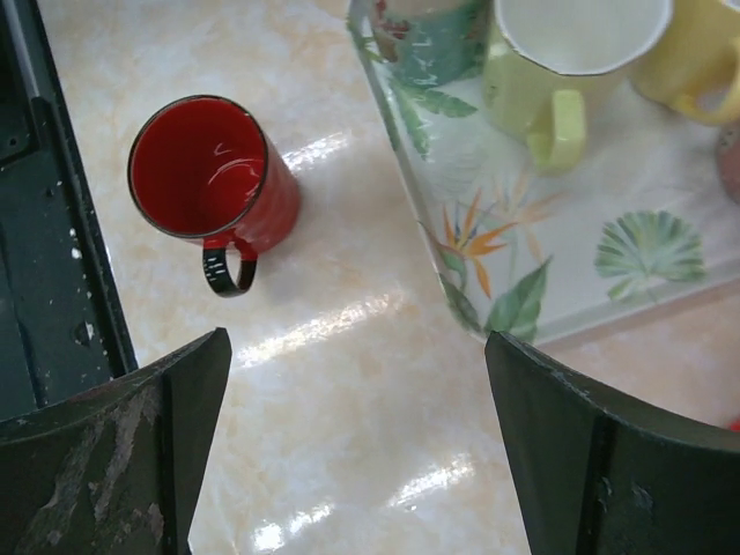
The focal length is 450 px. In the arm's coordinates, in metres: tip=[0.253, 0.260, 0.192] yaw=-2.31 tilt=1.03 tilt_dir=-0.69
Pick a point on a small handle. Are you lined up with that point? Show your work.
Small handle: at (556, 139)
Spot straight below the gripper: (384, 347)
Gap right in the image ≈ 0.092 m
Gap up in the image ≈ 0.103 m
Image right, in the arm's axes = (cos(yaw), sin(yaw)) = (cos(-2.31), sin(-2.31)) = (-0.674, -0.739)
Image up, in the arm's axes = (-sin(yaw), cos(yaw)) = (0.739, -0.674)
Move = gap right × image right + gap up × image up = 0.092 × (-0.674, -0.739) + 0.103 × (0.739, -0.674) = (0.014, -0.137) m
Goal = tip + move = (0.253, 0.260) + (0.014, -0.137) = (0.267, 0.123) m
Length of the move = √(0.014² + (-0.137)²) = 0.138 m
Lined up (within 0.02 m)? 0.138 ≥ 0.02, so no
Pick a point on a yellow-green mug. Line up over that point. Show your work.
Yellow-green mug: at (559, 54)
Spot straight below the gripper: (384, 347)
Gap right in the image ≈ 0.093 m
Gap up in the image ≈ 0.143 m
Image right, in the arm's axes = (cos(yaw), sin(yaw)) = (cos(-2.31), sin(-2.31)) = (-0.674, -0.739)
Image up, in the arm's axes = (-sin(yaw), cos(yaw)) = (0.739, -0.674)
Move = gap right × image right + gap up × image up = 0.093 × (-0.674, -0.739) + 0.143 × (0.739, -0.674) = (0.043, -0.165) m
Goal = tip + move = (0.253, 0.260) + (0.043, -0.165) = (0.296, 0.095) m
Length of the move = √(0.043² + (-0.165)²) = 0.171 m
Lined up to begin with (within 0.02 m)? 0.171 ≥ 0.02, so no
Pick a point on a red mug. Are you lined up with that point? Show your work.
Red mug: at (212, 184)
Spot straight below the gripper: (384, 347)
Gap right in the image ≈ -0.130 m
Gap up in the image ≈ 0.124 m
Image right, in the arm's axes = (cos(yaw), sin(yaw)) = (cos(-2.31), sin(-2.31)) = (-0.674, -0.739)
Image up, in the arm's axes = (-sin(yaw), cos(yaw)) = (0.739, -0.674)
Move = gap right × image right + gap up × image up = -0.130 × (-0.674, -0.739) + 0.124 × (0.739, -0.674) = (0.179, 0.012) m
Goal = tip + move = (0.253, 0.260) + (0.179, 0.012) = (0.432, 0.272) m
Length of the move = √(0.179² + 0.012²) = 0.179 m
Lined up (within 0.02 m)? 0.179 ≥ 0.02, so no
